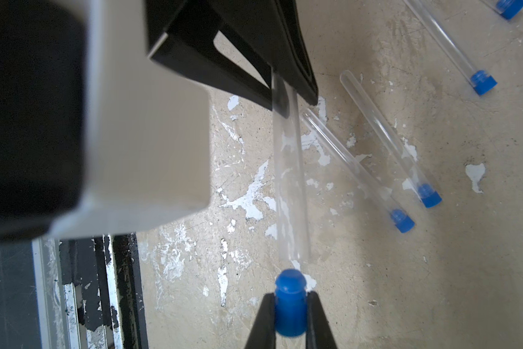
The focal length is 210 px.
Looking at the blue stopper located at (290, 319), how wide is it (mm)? 13 mm.
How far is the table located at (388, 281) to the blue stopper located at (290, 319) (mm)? 185 mm.
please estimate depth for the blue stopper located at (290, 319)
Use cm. 8.3 cm.
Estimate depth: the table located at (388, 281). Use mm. 226 mm.
